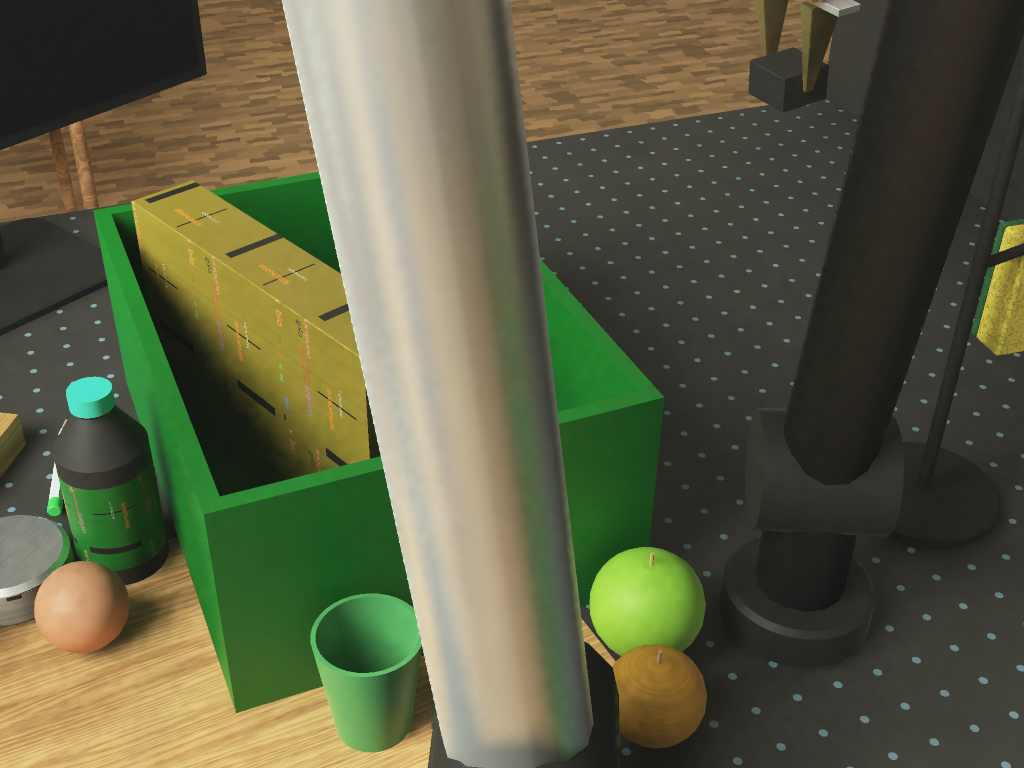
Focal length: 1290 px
distant one of the block located at <784, 80>, the cup located at <368, 648> - the block
distant one of the surface at <410, 218>, the surface at <473, 725> - the surface at <473, 725>
distant one of the box located at <253, 336>, the surface at <977, 451> - the surface at <977, 451>
distant one of the surface at <295, 319>, the surface at <88, 200> - the surface at <88, 200>
the ball located at <81, 607> observed depth - 84 centimeters
